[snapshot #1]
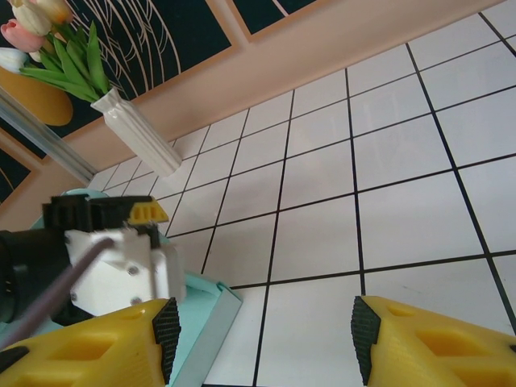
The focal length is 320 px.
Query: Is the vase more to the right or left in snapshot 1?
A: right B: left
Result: B
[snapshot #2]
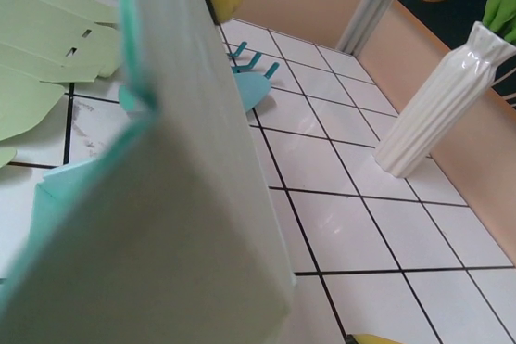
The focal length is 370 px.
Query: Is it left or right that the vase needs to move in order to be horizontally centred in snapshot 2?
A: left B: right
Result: A
